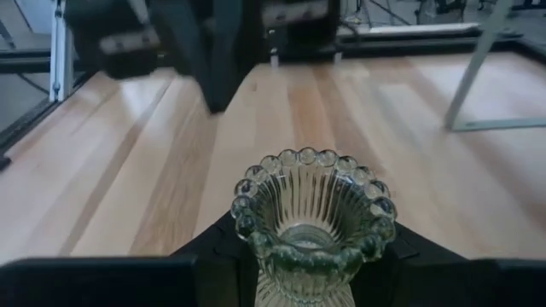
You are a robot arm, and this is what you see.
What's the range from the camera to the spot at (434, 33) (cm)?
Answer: 50.7 cm.
